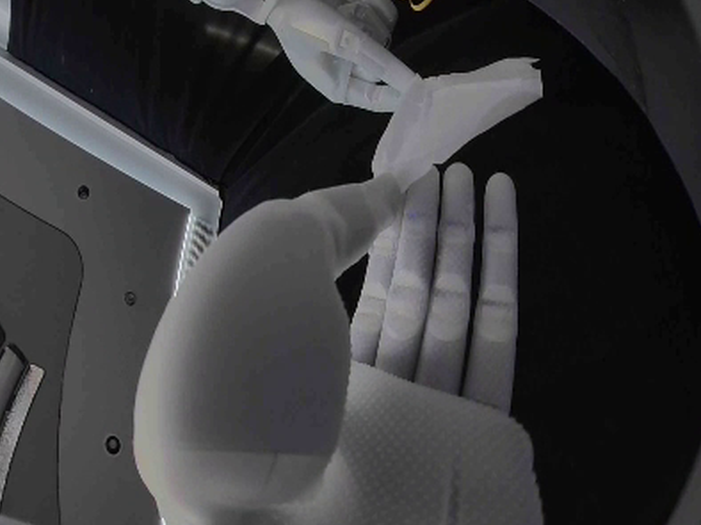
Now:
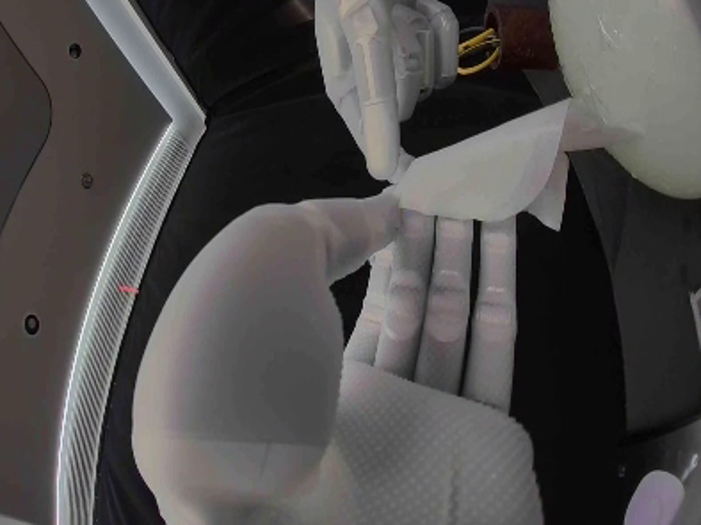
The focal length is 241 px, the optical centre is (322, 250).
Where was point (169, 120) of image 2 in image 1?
[187, 210]
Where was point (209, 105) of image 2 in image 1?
[218, 181]
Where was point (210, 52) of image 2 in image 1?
[203, 132]
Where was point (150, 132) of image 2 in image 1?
[174, 229]
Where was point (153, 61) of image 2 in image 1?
[156, 166]
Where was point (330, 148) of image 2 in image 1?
[337, 159]
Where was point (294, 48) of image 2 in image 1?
[274, 88]
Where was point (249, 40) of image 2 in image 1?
[232, 102]
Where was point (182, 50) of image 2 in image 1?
[178, 144]
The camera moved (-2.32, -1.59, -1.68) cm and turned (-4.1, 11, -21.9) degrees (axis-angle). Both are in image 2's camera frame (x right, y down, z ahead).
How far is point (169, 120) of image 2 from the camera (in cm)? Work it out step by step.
In image 1: (187, 210)
Lens distortion: too large to triangulate
Estimated depth ~ 119.1 cm
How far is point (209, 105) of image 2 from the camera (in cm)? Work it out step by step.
In image 1: (218, 181)
Lens distortion: too large to triangulate
Estimated depth ~ 133.2 cm
